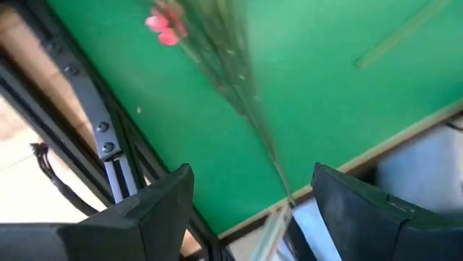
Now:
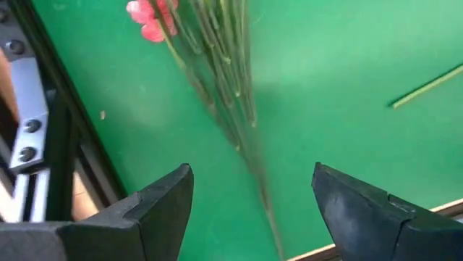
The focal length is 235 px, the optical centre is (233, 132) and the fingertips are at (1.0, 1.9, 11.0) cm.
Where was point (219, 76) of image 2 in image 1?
[225, 64]
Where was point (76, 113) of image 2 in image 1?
[120, 112]
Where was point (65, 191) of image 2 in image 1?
[138, 171]
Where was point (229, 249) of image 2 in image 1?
[249, 197]
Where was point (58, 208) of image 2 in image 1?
[139, 185]
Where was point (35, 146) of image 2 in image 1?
[111, 141]
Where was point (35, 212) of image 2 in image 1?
[128, 187]
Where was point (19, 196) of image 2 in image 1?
[111, 177]
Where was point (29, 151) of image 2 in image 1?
[108, 145]
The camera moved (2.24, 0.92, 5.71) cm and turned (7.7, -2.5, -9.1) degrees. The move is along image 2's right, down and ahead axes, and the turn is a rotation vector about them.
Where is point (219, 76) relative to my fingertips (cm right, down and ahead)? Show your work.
Same point in image 1: (225, 64)
Lens distortion: small
Without the rotation = (225, 64) rotated by (-7.7, 2.5, 9.1) degrees = (243, 97)
Parallax in x = 243 - 219 = 24 px
Pixels from centre = 243 - 233 = 10 px
Depth = (focal length * move right - pixels from centre * move ahead) / parallax = (235 * 2.24 - 10 * 5.71) / 24 = (526.4 - 57.1) / 24 = 469.3 / 24 = 19.6 cm
Right of the camera = (x - centre x) * depth / focal length = (219 - 233) * 19.6 / 235 = -1.2 cm
Down from the camera = (y - centre y) * depth / focal length = (76 - 132) * 19.6 / 235 = -4.7 cm
From the fingertips = (right, down, depth) - fingertips = (-1.2, -4.7, 19.6) - (1.0, 1.9, 11.0) = (-2.2, -6.6, 8.6) cm
Between the fingers? no
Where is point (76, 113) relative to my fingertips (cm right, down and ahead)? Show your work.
Same point in image 1: (120, 112)
Lens distortion: small
Without the rotation = (120, 112) rotated by (-7.7, 2.5, 9.1) degrees = (135, 127)
Parallax in x = 135 - 76 = 59 px
Pixels from centre = 135 - 233 = -98 px
Depth = (focal length * move right - pixels from centre * move ahead) / parallax = (235 * 2.24 - (-98) * 5.71) / 59 = (526.4 - (-559.58)) / 59 = 1085.98 / 59 = 18.4 cm
Right of the camera = (x - centre x) * depth / focal length = (76 - 233) * 18.4 / 235 = -12.3 cm
Down from the camera = (y - centre y) * depth / focal length = (113 - 132) * 18.4 / 235 = -1.5 cm
From the fingertips = (right, down, depth) - fingertips = (-12.3, -1.5, 18.4) - (1.0, 1.9, 11.0) = (-13.3, -3.4, 7.4) cm
Between the fingers? no
